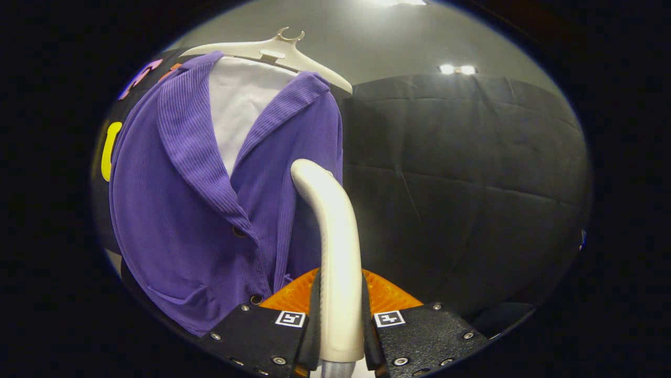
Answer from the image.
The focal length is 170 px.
[request] From this vantage point, how far off is pixel (386, 307)? Answer in a sentence.
[reply] Its depth is about 78 mm.
[request] Can you tell me which is farther away, pixel (466, 132) or pixel (269, 84)? Answer in a sentence.
[reply] It would be pixel (466, 132).
[request] Is pixel (198, 139) or is pixel (462, 258) the farther one from the camera? Answer in a sentence.
[reply] That would be pixel (462, 258).
[request] Along the viewing direction, how far away is pixel (432, 266)? Tell me briefly.
[reply] Somewhere near 481 mm.
[request] Please verify whether the lens is less than 70 mm from pixel (282, 230). Return a boolean.
[reply] False
